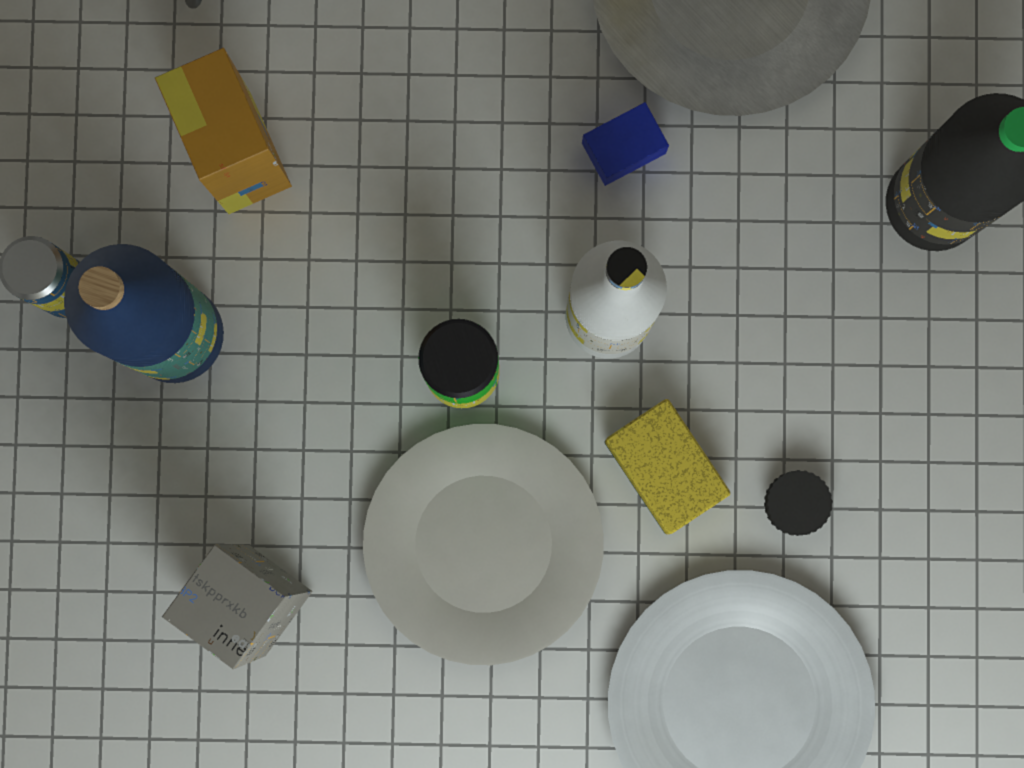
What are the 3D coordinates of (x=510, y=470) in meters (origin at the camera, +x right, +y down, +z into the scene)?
(-0.001, 0.076, 1.716)

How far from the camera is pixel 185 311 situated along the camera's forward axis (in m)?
1.54

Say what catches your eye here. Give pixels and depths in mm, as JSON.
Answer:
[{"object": "bottle", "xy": [614, 298], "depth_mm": 1497}, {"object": "box", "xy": [237, 604], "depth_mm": 1519}]

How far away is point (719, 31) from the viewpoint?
1.75 m

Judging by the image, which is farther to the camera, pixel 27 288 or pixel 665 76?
pixel 665 76

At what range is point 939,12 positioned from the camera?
5.762 ft

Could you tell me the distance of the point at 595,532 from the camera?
1.70 metres

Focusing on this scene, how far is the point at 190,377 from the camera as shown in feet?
5.63

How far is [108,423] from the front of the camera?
1728 millimetres

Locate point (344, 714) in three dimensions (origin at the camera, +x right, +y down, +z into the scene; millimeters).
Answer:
(-146, 288, 1706)

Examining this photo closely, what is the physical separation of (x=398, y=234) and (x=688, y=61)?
30.1 centimetres

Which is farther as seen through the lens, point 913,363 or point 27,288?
point 913,363

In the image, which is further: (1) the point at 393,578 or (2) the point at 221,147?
(1) the point at 393,578

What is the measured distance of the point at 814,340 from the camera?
1.73 metres

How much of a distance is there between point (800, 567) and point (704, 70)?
44.9cm

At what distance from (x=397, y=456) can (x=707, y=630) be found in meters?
0.31

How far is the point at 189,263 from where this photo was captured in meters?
1.74

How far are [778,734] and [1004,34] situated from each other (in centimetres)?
65.5
